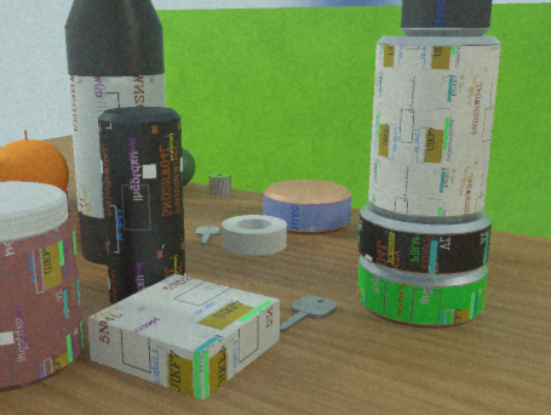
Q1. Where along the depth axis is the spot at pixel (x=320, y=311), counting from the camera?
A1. 43.7 centimetres

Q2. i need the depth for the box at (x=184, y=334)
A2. 34.7 centimetres

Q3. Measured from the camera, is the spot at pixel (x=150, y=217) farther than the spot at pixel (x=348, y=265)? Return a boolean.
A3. false

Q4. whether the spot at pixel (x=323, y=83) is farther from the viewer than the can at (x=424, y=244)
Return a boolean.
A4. true

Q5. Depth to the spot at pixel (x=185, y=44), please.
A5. 115.4 centimetres

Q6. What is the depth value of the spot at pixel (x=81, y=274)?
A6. 50.4 centimetres

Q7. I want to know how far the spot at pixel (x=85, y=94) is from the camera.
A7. 49.2 centimetres

